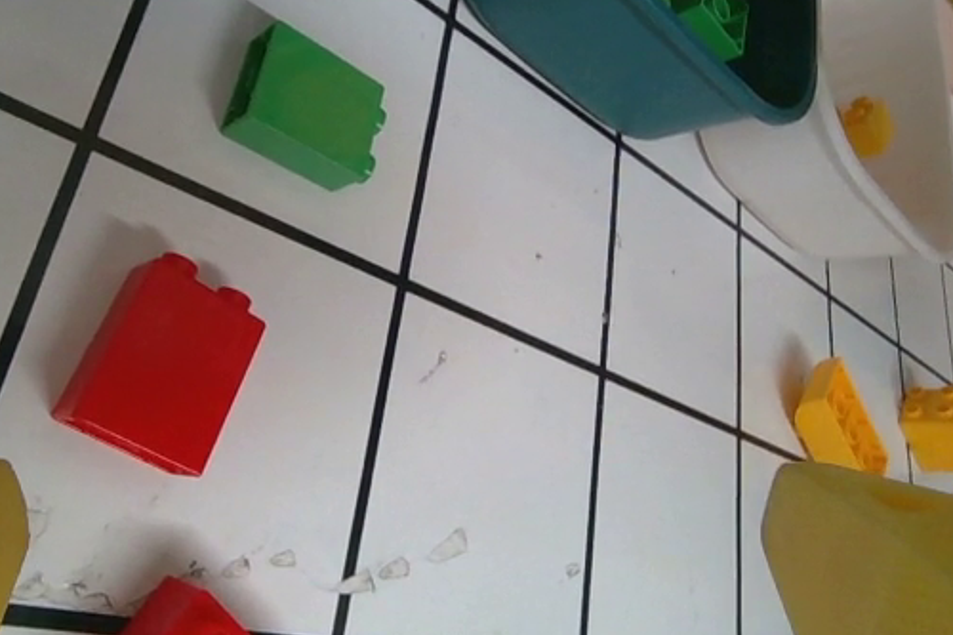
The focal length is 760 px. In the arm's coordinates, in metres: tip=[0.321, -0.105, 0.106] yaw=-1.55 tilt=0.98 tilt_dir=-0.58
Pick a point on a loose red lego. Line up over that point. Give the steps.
Loose red lego: at (159, 365)
Going straight down, the gripper lands at: (108, 479)
Error right in the image ≈ 0.002 m
Error up in the image ≈ 0.024 m
Image right, in the arm's axes = (cos(yaw), sin(yaw)) = (cos(-1.55), sin(-1.55)) = (0.021, -1.000)
Image up, in the arm's axes = (-sin(yaw), cos(yaw)) = (1.000, 0.021)
Move = error right × image right + error up × image up = 0.002 × (0.021, -1.000) + 0.024 × (1.000, 0.021) = (0.024, -0.001) m
New position = tip + move = (0.321, -0.105) + (0.024, -0.001) = (0.345, -0.106) m
Distance to move = √(0.024² + (-0.001)²) = 0.024 m
Already lined up (within 0.02 m)? 0.024 ≥ 0.02, so no
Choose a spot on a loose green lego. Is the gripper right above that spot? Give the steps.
Loose green lego: at (305, 105)
Going straight down, the gripper lands at: (108, 479)
Error right in the image ≈ 0.037 m
Error up in the image ≈ 0.094 m
Image right, in the arm's axes = (cos(yaw), sin(yaw)) = (cos(-1.55), sin(-1.55)) = (0.021, -1.000)
Image up, in the arm's axes = (-sin(yaw), cos(yaw)) = (1.000, 0.021)
Move = error right × image right + error up × image up = 0.037 × (0.021, -1.000) + 0.094 × (1.000, 0.021) = (0.095, -0.035) m
New position = tip + move = (0.321, -0.105) + (0.095, -0.035) = (0.416, -0.140) m
Distance to move = √(0.095² + (-0.035)²) = 0.101 m
Lined up (within 0.02 m)? 0.101 ≥ 0.02, so no
